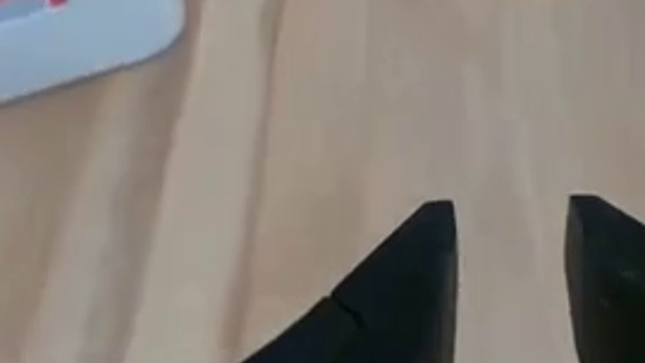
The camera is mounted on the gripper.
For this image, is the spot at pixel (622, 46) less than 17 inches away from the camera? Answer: Yes.
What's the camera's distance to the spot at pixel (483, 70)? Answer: Its depth is about 14 inches.
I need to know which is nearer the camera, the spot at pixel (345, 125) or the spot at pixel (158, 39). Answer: Closer: the spot at pixel (345, 125)
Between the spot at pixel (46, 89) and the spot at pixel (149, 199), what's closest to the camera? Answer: Closer: the spot at pixel (149, 199)
